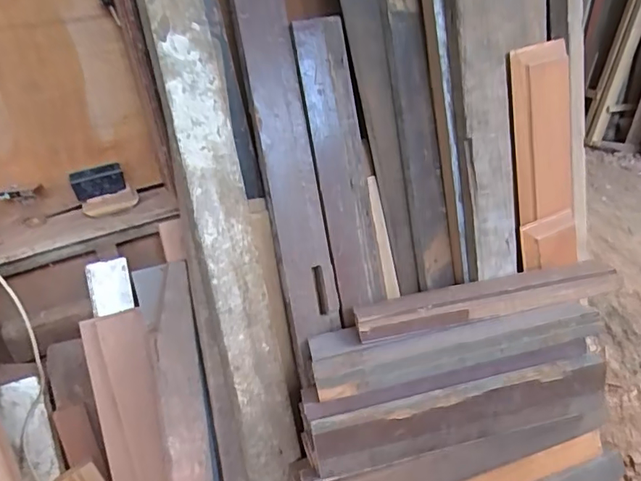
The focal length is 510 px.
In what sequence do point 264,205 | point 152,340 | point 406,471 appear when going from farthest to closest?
point 264,205 → point 152,340 → point 406,471

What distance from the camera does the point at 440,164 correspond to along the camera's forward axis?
1.43 metres

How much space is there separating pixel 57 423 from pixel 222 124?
0.94 m

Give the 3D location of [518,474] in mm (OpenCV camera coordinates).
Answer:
(449, 529, 1157)

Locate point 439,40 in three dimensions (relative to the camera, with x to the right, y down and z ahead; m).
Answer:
(0.327, -0.550, 1.403)

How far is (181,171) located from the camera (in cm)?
122.4

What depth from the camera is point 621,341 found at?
1817 mm

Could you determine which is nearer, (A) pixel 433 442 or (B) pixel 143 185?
(A) pixel 433 442

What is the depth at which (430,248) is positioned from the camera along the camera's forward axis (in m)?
1.52

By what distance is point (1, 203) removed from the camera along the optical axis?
130.3 cm

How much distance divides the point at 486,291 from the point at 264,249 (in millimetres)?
596

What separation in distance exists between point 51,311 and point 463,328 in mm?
1093

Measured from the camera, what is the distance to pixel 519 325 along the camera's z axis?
1.21m

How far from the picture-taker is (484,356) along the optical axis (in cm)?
113.7

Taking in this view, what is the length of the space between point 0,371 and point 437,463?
1.18 meters

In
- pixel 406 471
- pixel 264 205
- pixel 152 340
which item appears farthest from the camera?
pixel 264 205

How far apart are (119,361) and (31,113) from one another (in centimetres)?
66.3

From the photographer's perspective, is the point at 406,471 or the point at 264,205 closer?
the point at 406,471

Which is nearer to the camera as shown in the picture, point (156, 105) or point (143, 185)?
point (156, 105)

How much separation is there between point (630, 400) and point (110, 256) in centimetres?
158.8

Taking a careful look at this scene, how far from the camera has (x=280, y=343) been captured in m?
1.39

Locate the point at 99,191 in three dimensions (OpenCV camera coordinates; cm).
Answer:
(-57.1, -12.7, 132.2)

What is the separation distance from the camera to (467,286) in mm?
1328
